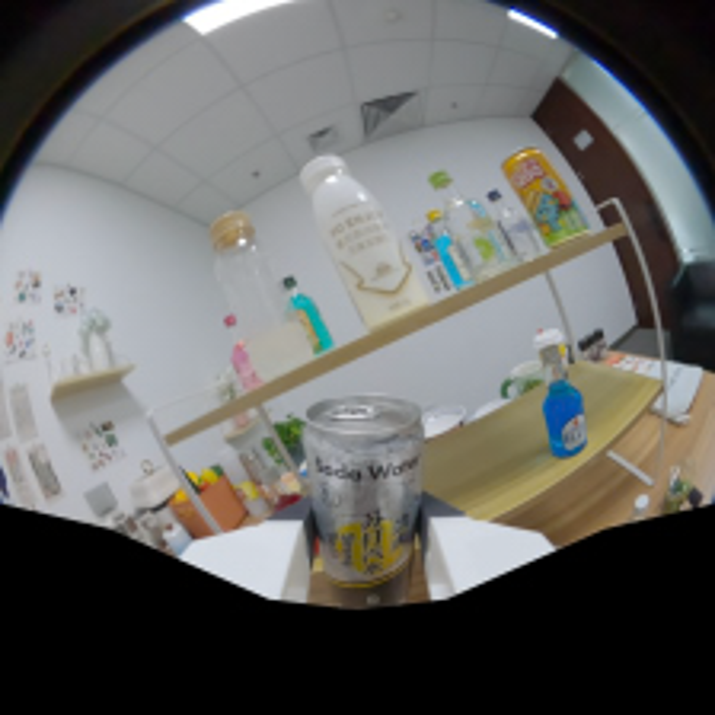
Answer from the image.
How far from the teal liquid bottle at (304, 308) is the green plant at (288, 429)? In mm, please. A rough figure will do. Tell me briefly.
Looks like 1212 millimeters.

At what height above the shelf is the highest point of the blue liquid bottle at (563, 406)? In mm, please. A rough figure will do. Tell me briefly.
Its top is 98 millimeters up.

